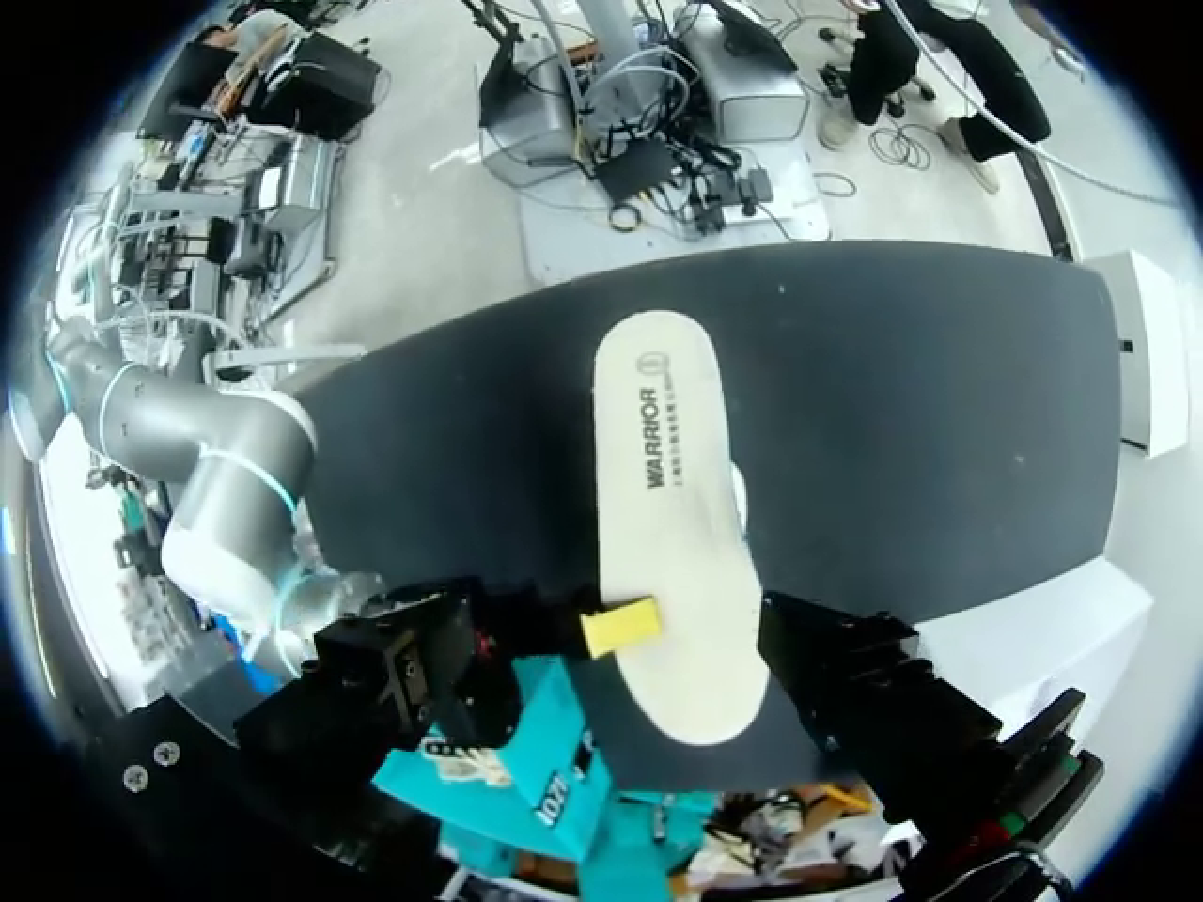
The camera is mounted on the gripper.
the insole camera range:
0.192 meters
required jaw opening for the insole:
0.071 meters
